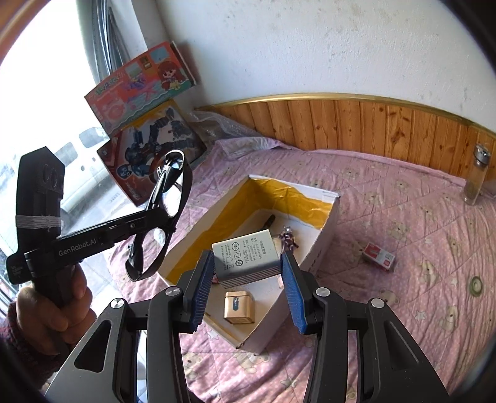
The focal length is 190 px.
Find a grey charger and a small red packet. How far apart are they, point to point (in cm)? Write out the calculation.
Grey charger: pixel (245, 257), depth ≈ 12.0 cm
Small red packet: pixel (379, 256), depth ≈ 30.4 cm
Difference in the image plane ≈ 27.6 cm
Depth difference = 30.4 - 12.0 = 18.4 cm
Total distance = √(difference in the image plane² + depth difference²) = √(27.6² + 18.4²) = 33.2 cm
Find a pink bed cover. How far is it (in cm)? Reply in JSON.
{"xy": [403, 217], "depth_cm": 35.8}
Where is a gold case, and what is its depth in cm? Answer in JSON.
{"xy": [239, 307], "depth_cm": 29.3}
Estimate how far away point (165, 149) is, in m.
0.795
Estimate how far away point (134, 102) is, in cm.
68.1
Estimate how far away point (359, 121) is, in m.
0.512
